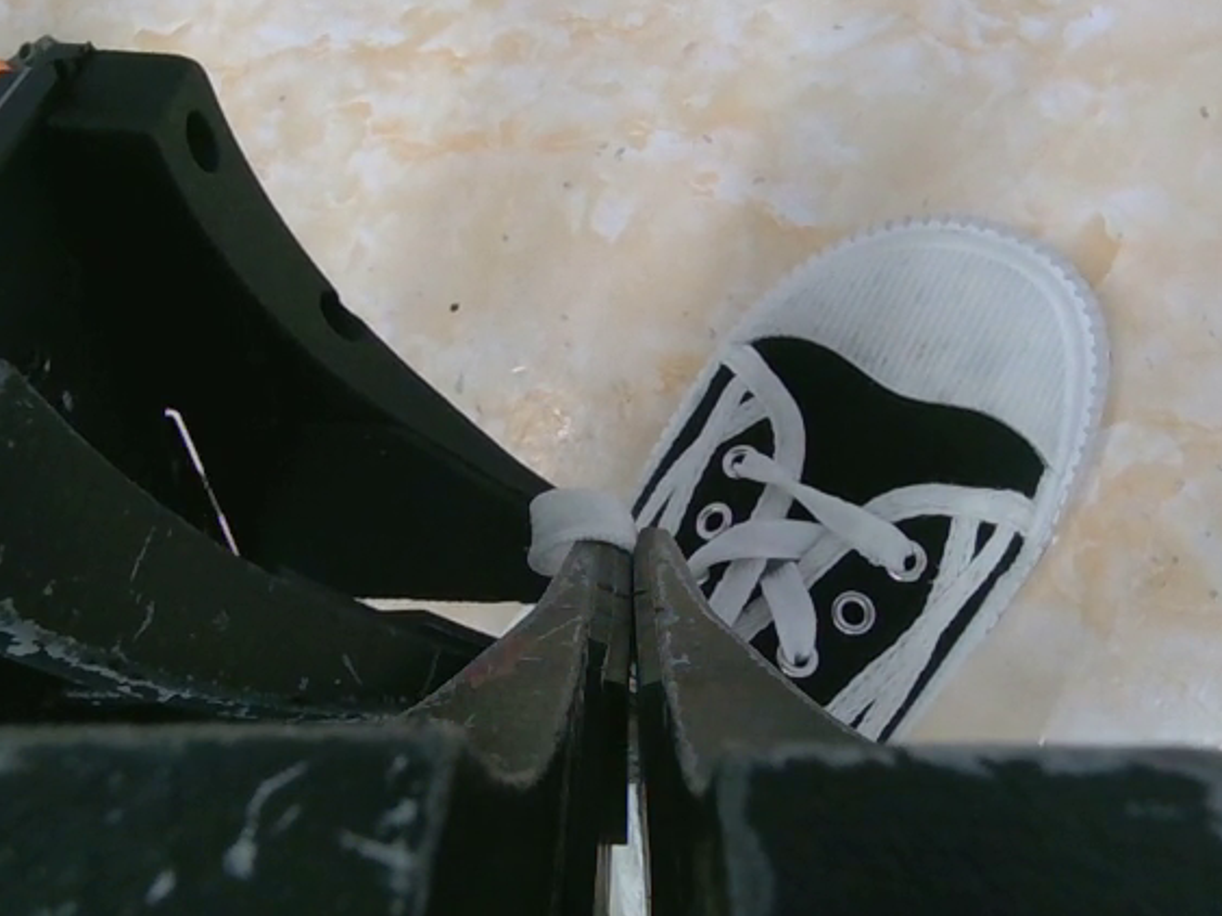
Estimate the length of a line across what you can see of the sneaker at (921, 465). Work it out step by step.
Real size ≈ 8.5 cm
Endpoints: (742, 324), (1037, 557)
Size in the image = sqrt((1037 - 742)^2 + (557 - 324)^2) = 376 px
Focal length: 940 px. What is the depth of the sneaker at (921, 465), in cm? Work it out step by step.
Distance from the camera = focal length * real size / size in the image = 940 * 8.5 / 376 = 21.2 cm
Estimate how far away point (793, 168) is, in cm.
27.3
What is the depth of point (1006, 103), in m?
0.255
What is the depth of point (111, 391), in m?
0.126
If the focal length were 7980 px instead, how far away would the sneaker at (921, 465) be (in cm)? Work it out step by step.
Distance from the camera = focal length * real size / size in the image = 7980 * 8.5 / 376 = 180.4 cm
